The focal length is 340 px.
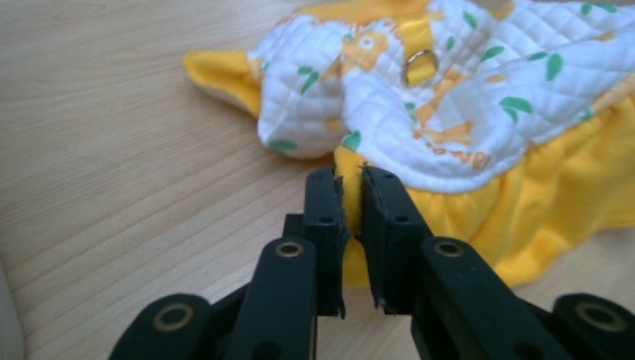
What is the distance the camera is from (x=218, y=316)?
2.49 inches

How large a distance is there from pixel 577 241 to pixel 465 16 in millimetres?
143

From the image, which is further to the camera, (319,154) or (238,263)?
(319,154)

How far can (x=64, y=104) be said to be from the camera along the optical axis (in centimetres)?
18.6

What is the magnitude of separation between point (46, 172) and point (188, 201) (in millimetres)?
71

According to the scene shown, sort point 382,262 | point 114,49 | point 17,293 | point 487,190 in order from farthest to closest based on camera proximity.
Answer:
point 114,49, point 17,293, point 487,190, point 382,262

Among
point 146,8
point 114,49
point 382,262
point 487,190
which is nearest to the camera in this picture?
point 382,262

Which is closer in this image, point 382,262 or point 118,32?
point 382,262

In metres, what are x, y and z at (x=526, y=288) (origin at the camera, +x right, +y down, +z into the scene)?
(0.104, 0.054, 0.170)

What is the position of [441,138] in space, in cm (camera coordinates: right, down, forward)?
(4.5, -1.5, 12.4)

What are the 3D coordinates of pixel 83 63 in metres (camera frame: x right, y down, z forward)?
(-0.142, -0.071, 0.203)

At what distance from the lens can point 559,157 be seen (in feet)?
0.445

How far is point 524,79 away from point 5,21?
0.969ft

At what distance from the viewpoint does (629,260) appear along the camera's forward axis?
7.28 inches

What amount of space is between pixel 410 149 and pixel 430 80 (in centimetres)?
11.2

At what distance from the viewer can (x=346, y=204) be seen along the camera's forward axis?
110 millimetres

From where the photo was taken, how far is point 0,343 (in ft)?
0.397

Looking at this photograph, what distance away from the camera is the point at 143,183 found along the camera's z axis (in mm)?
170

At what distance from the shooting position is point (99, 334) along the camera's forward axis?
5.31 inches

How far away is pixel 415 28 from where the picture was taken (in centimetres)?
19.7

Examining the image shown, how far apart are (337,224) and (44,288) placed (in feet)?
0.455

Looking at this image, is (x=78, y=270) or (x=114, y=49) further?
(x=114, y=49)

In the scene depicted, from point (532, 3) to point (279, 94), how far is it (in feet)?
0.476
